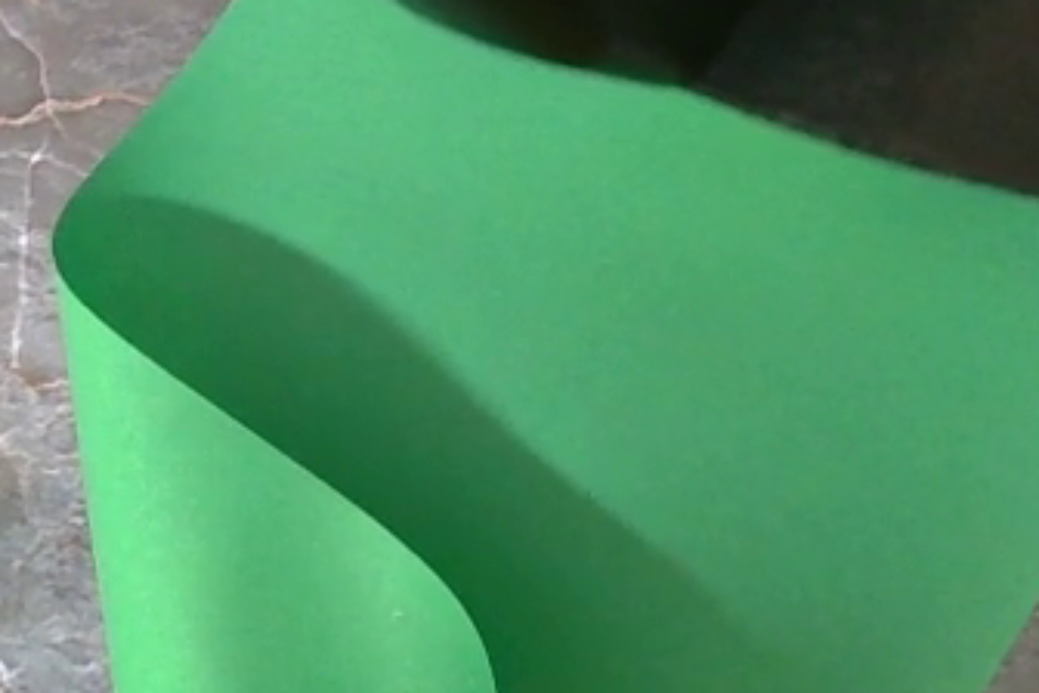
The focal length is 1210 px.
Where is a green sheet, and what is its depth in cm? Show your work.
Pixel: (629, 450)
Endpoints: (71, 375), (990, 671)
Size in the image = √((990 − 71)² + (671 − 375)²) = 965 px
Physical size ≈ 8.9 cm
Depth = focal length × physical size ÷ size in the image = 1210 × 8.9 ÷ 965 = 11.2 cm
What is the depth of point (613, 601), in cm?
10.9
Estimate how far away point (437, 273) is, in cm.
11.6
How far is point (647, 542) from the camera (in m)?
0.109
